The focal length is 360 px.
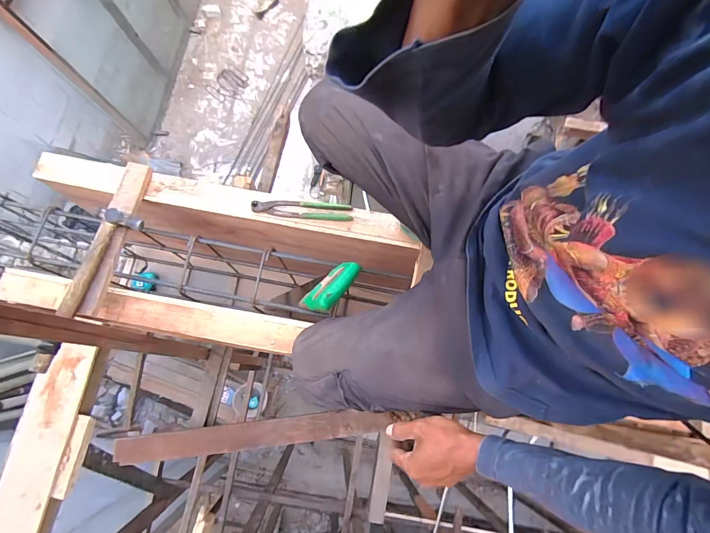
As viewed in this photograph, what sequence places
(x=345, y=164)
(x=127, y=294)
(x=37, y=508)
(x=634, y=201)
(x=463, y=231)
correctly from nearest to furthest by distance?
1. (x=634, y=201)
2. (x=463, y=231)
3. (x=345, y=164)
4. (x=127, y=294)
5. (x=37, y=508)

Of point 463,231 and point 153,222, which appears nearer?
point 463,231

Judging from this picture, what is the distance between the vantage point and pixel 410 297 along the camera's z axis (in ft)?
1.797

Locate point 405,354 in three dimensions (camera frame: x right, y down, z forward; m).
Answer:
(0.071, 0.126, 0.506)

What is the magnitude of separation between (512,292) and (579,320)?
0.075 meters

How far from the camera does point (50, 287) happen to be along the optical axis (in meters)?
0.738

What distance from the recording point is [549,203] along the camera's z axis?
31.5 centimetres

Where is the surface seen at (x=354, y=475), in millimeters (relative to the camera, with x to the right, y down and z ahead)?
(-4, 1315, 2195)

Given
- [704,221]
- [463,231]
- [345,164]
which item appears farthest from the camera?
[345,164]

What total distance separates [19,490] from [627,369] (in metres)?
1.451

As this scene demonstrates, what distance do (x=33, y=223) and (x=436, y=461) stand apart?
1235 millimetres

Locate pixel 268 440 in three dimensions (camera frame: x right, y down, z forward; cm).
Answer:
(-25.3, 50.5, 100.4)

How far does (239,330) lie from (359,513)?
186.0 centimetres

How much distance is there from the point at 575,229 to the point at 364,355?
1.191 ft

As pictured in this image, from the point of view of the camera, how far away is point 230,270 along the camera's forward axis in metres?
1.137

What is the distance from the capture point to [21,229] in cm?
98.8

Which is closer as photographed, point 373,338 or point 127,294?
point 373,338

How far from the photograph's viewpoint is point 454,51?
0.189 metres

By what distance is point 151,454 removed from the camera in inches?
37.81

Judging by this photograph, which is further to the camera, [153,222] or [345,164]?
[153,222]

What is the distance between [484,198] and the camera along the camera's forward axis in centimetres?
49.5

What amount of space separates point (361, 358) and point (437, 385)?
119mm

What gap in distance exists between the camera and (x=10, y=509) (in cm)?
93.0
